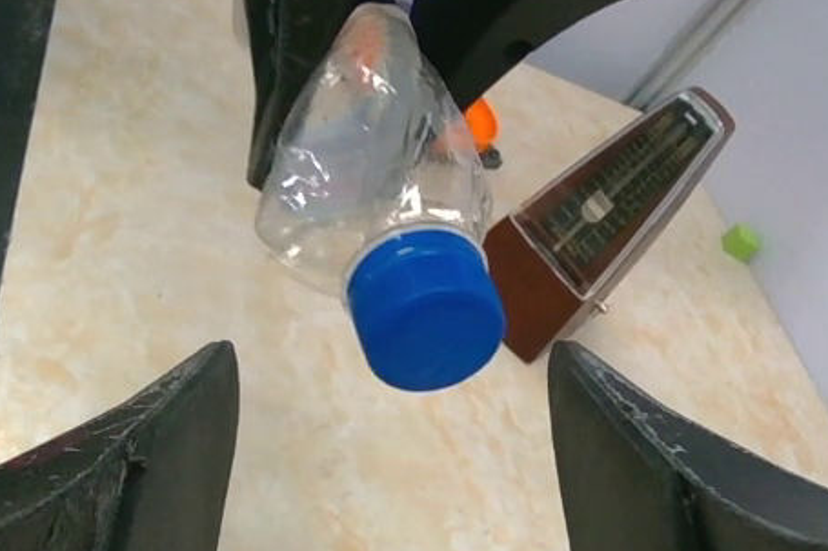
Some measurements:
Query: If told to leave out the narrower object, which of the blue cap seen at (423, 297) or the labelled bottle seen at (373, 197) would you keep?
Result: the labelled bottle
Query: Seen from the camera, which direction should I sweep my arm to get from the labelled bottle seen at (373, 197) over to the brown metronome: left or right?
Result: right
Query: A snug case is made for the labelled bottle seen at (373, 197) and another for the blue cap seen at (423, 297). Which case should the gripper reach for to store the labelled bottle seen at (373, 197), the bigger box or the smaller box?
Result: the bigger box
Query: In a mirror-image copy of this picture, where would the brown metronome be relative to the blue cap seen at (423, 297): left or right?
Result: left
